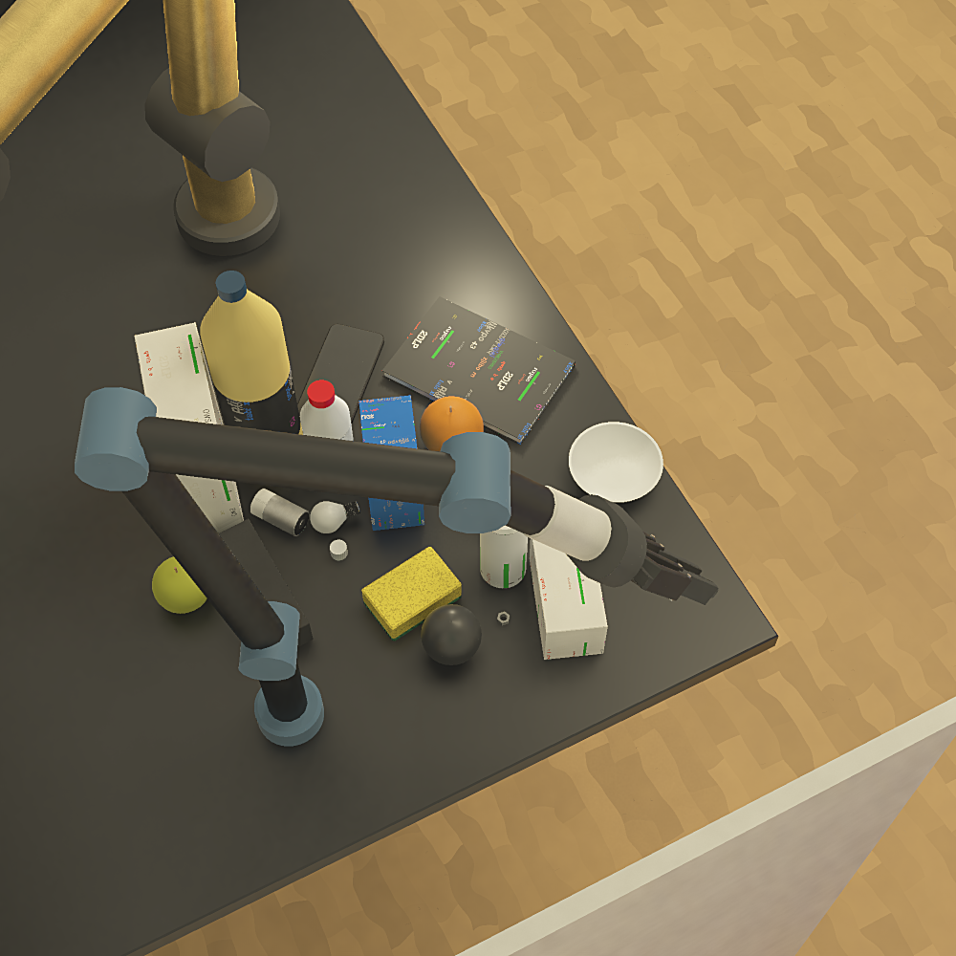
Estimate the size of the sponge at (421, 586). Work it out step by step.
Real size ≈ 10.0 cm
Endpoints: (375, 617), (448, 569)
Size in the image = √((448 − 375)² + (617 − 569)²) = 87 px
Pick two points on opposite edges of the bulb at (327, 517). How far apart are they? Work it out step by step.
Real size ≈ 4.8 cm
Endpoints: (310, 517), (351, 517)
Size in the image = 351 − 310 = 41 px
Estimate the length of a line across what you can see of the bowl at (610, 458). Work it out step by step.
Real size ≈ 11.1 cm
Endpoints: (572, 445), (660, 477)
Size in the image = √((660 − 572)² + (477 − 445)²) = 94 px
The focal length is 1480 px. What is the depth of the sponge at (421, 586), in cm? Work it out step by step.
Depth = focal length × real size ÷ size in the image = 1480 × 10.0 ÷ 87 = 170.1 cm
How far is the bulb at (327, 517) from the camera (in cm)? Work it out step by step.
Depth = focal length × real size ÷ size in the image = 1480 × 4.8 ÷ 41 = 173.3 cm
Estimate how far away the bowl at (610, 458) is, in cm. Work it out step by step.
Depth = focal length × real size ÷ size in the image = 1480 × 11.1 ÷ 94 = 174.8 cm
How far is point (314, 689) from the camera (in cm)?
159.1
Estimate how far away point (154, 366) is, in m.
1.602
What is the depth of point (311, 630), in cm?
166.7
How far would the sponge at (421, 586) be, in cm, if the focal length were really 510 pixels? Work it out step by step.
Depth = focal length × real size ÷ size in the image = 510 × 10.0 ÷ 87 = 58.6 cm
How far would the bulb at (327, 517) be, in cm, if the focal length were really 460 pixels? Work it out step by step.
Depth = focal length × real size ÷ size in the image = 460 × 4.8 ÷ 41 = 53.9 cm
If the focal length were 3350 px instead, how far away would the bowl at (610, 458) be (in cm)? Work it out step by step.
Depth = focal length × real size ÷ size in the image = 3350 × 11.1 ÷ 94 = 395.6 cm
